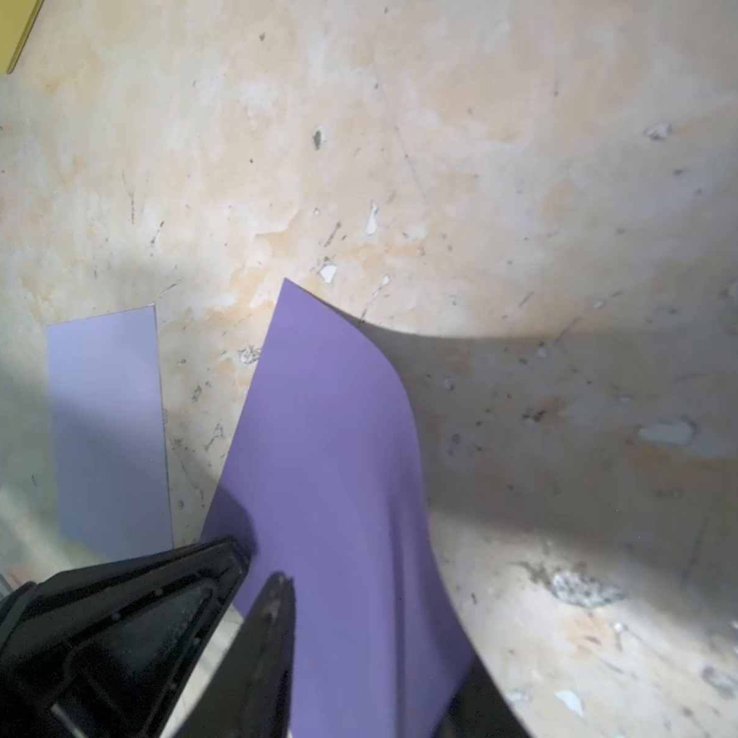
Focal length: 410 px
1. Ignoring left-right and up-down, how far ahead of the fingers along the gripper's pointing direction is the purple paper sheet at pixel (103,352)? Roughly is fine. Tell me briefly.
171 mm.
2. My fingers vs the purple paper sheet at pixel (103,352): how far apart, left to right? Roughly is fine. Tell me briefly.
Roughly 149 mm to the left.
